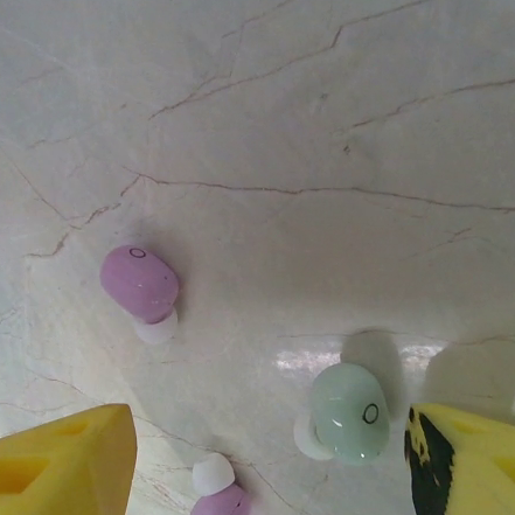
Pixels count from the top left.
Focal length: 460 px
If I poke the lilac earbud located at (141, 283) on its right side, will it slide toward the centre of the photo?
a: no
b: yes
a: no
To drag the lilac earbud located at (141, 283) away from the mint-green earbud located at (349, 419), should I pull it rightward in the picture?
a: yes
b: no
b: no
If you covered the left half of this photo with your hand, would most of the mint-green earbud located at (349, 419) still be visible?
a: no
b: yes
b: yes
